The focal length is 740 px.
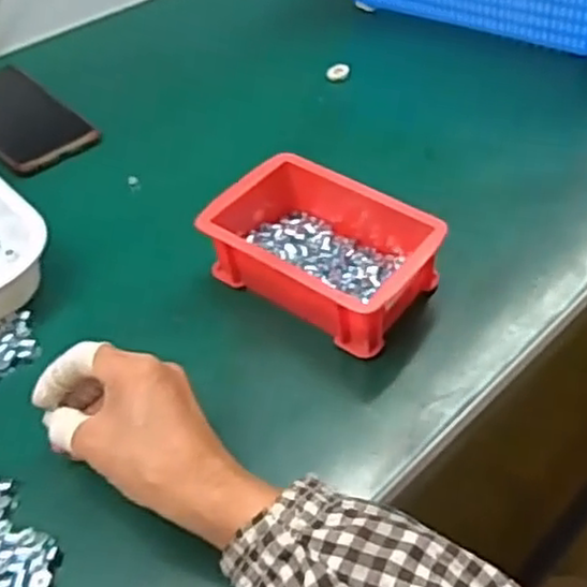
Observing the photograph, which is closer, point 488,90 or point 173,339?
point 173,339

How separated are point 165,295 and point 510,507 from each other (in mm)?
956

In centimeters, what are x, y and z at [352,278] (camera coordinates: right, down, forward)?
(4.1, -1.1, 51.1)

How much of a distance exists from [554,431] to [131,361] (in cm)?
106.4

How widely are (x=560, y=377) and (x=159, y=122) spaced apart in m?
0.900

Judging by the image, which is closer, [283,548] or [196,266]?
[283,548]

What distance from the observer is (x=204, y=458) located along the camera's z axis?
38.2cm

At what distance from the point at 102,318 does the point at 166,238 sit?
0.084 meters

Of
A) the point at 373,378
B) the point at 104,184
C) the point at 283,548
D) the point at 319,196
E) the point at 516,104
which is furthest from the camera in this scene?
the point at 516,104

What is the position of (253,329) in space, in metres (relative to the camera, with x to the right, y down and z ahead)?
(-0.026, 0.024, 0.519)

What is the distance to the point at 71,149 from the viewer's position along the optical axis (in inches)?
26.35

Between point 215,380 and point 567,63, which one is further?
point 567,63

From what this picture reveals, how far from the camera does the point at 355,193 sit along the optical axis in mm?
532

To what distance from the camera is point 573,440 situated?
1.296 metres

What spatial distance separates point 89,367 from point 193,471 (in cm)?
8.9

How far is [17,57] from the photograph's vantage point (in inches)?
30.74

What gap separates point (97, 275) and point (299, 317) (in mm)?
157

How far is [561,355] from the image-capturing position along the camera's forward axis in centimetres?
129.3

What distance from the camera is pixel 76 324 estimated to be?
53.1 cm

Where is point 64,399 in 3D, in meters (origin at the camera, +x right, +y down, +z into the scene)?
(-0.127, 0.059, 0.448)

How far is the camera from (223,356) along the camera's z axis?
0.508m

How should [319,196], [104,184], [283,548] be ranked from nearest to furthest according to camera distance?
1. [283,548]
2. [319,196]
3. [104,184]

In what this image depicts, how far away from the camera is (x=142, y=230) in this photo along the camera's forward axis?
1.947 feet
